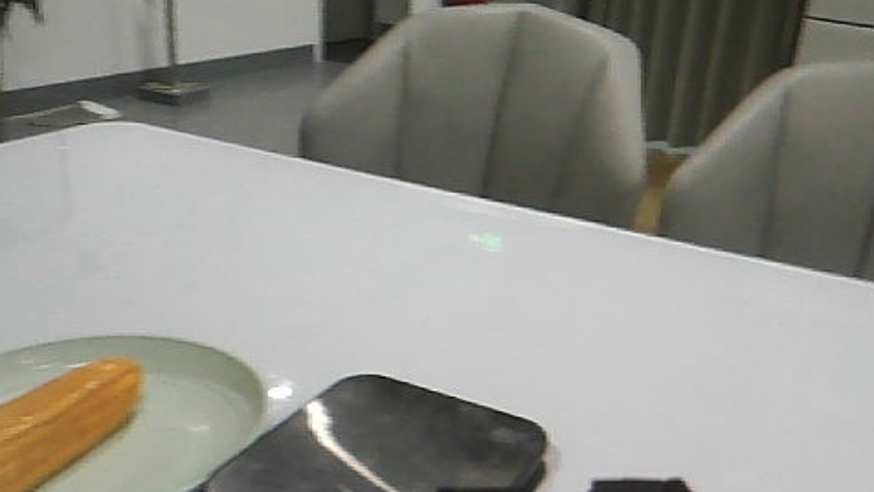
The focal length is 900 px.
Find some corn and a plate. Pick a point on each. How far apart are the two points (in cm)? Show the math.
Corn: at (30, 436), depth ~ 45.8 cm
Plate: at (202, 402), depth ~ 55.4 cm
Gap in the image plane ~ 5.0 cm
Depth gap = 55.4 - 45.8 = 9.6 cm
Total distance = sqrt(gap in the image plane**2 + depth gap**2) = sqrt(5.0**2 + 9.6**2) = 10.8 cm
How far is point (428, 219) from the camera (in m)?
0.917
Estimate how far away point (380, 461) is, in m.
0.466
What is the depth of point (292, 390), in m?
0.594
